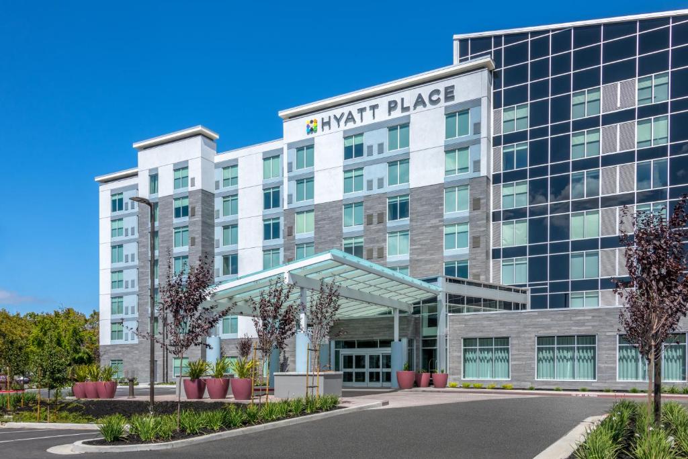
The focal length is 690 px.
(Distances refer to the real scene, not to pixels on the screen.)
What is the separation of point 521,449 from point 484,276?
3181 centimetres

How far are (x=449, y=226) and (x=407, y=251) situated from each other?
364 centimetres

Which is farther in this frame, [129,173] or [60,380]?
[129,173]

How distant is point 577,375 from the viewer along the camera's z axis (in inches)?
1426

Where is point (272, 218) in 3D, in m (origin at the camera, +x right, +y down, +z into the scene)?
(-5.92, -0.89, 57.47)

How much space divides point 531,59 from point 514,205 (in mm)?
10192

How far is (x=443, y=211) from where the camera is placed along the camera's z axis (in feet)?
157

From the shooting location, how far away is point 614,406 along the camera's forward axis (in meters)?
18.9

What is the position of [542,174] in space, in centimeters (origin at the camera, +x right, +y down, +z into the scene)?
(1318, -366, 4612)

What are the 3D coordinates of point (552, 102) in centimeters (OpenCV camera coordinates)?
(1392, -847, 4634)

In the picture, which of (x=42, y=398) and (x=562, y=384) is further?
(x=562, y=384)

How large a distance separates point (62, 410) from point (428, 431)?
1544cm

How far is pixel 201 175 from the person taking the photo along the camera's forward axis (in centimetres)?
6025

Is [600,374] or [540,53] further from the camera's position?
[540,53]

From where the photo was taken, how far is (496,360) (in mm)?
38844

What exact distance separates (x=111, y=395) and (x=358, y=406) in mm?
13129

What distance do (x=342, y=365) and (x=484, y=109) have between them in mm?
19587

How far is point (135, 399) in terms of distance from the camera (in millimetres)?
29438

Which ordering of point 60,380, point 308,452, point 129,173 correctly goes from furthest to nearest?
point 129,173
point 60,380
point 308,452

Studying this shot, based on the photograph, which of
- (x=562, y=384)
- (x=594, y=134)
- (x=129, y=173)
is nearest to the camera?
(x=562, y=384)

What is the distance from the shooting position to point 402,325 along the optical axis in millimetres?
41219

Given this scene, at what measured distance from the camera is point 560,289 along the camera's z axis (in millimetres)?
44906

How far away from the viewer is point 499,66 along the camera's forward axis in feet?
160
